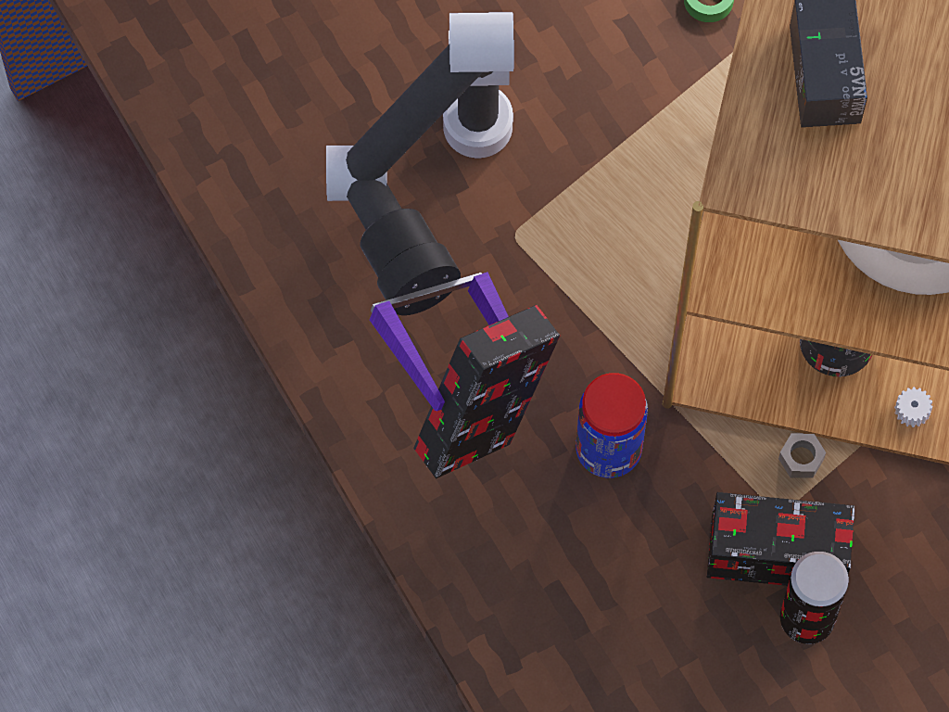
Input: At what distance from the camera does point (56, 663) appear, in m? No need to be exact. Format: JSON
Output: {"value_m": 4.2}
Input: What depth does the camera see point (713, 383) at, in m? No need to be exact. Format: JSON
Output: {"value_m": 3.6}
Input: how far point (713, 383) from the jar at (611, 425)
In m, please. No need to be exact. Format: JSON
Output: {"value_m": 0.2}
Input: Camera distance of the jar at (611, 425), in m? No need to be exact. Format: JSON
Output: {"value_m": 3.5}
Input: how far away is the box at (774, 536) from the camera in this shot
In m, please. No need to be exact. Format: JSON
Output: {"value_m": 3.5}
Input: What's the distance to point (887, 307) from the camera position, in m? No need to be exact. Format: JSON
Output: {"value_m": 3.4}
